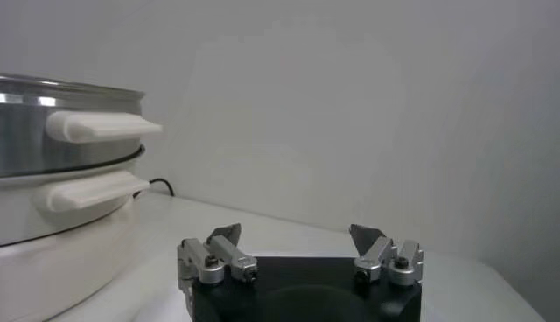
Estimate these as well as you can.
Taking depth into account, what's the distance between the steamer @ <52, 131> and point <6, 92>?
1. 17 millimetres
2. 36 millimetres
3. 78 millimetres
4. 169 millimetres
2
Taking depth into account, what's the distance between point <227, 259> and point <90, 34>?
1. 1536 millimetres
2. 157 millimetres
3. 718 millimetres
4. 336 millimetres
3
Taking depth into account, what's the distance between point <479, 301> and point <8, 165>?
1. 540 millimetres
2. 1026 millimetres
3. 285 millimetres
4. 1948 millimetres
1
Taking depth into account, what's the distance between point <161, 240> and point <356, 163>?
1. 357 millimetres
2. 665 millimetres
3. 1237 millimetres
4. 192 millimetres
1
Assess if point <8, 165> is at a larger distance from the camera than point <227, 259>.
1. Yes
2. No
1
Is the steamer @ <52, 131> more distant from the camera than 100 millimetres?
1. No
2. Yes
2
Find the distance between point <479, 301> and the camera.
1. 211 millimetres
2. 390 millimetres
2
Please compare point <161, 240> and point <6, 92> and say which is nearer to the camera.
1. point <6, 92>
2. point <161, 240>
1
